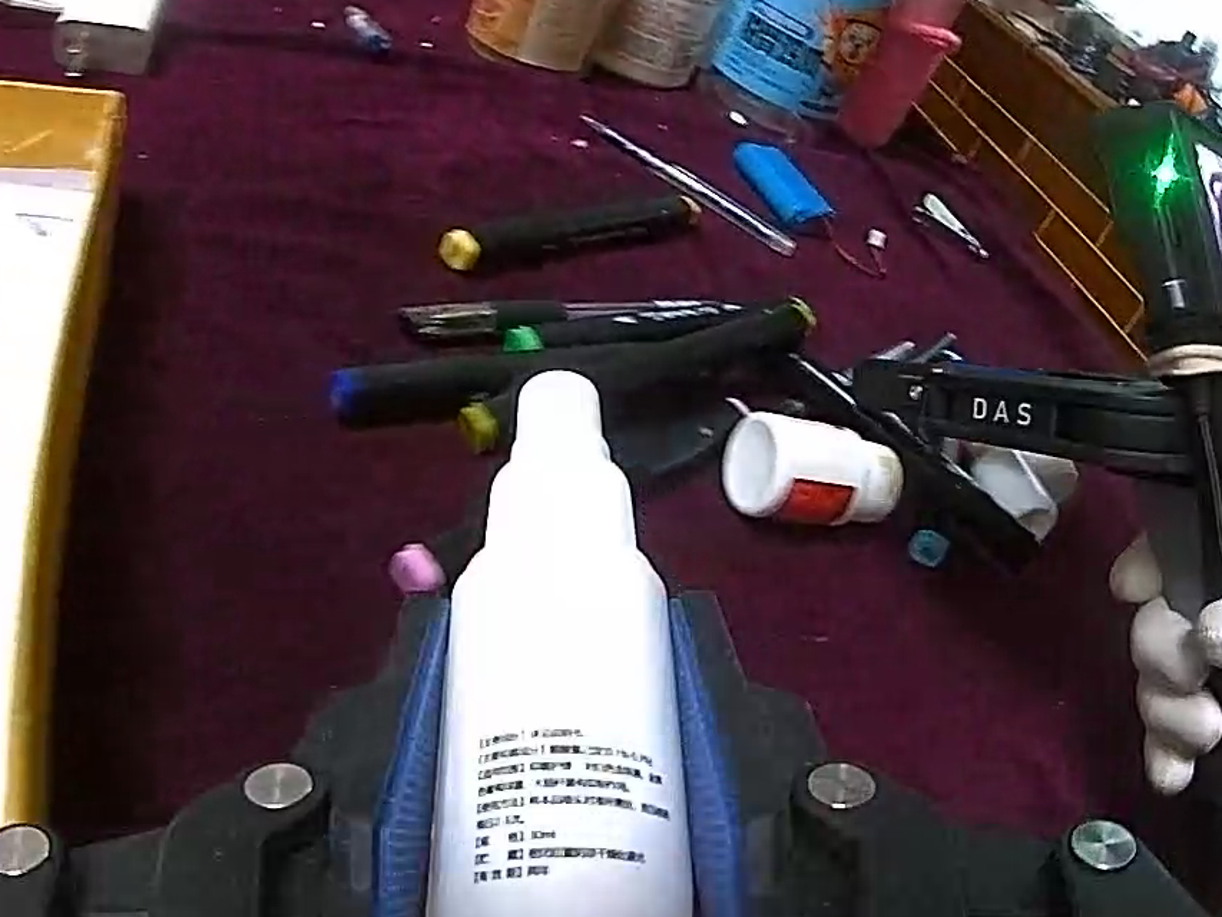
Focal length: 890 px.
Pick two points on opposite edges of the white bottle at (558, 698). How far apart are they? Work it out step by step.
True size ≈ 2.8 cm
Endpoints: (444, 698), (675, 698)
Size in the image = 675 - 444 = 231 px
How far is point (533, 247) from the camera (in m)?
0.353
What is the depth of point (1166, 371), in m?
0.192
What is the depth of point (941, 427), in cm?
24.2
